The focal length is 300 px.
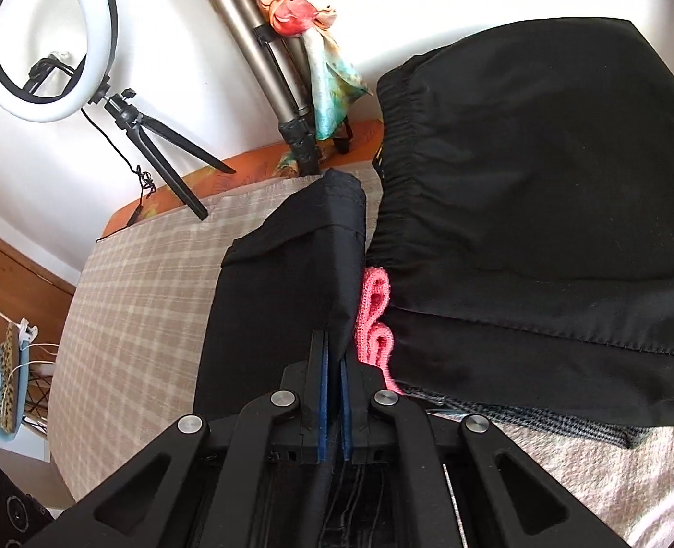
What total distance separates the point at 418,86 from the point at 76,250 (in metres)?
1.48

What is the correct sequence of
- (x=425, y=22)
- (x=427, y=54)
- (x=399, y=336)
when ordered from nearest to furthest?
(x=399, y=336)
(x=427, y=54)
(x=425, y=22)

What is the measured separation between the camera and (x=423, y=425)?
6.3cm

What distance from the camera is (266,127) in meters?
0.36

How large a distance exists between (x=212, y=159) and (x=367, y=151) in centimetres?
21.2

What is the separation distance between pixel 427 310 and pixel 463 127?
0.386ft

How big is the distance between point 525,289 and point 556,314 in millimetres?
16

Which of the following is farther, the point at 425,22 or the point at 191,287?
the point at 191,287

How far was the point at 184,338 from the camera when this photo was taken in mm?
278

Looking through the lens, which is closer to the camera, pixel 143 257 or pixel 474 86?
pixel 474 86

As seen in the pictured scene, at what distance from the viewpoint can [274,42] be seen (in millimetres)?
195

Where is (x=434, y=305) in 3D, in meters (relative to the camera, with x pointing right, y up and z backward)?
(0.040, -0.013, -0.118)

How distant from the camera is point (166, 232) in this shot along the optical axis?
38.5cm

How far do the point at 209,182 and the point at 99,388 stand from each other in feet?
1.19

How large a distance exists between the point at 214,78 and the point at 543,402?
420mm

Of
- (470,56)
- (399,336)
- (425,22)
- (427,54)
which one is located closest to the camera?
(399,336)

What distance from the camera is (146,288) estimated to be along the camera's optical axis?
0.35 meters

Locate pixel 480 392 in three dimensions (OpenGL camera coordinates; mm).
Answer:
(60, -49, -106)

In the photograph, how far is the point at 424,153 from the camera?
0.16 metres

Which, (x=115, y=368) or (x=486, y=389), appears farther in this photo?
(x=115, y=368)

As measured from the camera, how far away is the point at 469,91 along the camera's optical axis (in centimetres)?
15.3

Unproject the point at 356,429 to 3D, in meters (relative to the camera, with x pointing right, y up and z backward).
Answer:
(0.005, -0.038, -0.066)

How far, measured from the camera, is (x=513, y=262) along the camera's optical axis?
0.11 meters
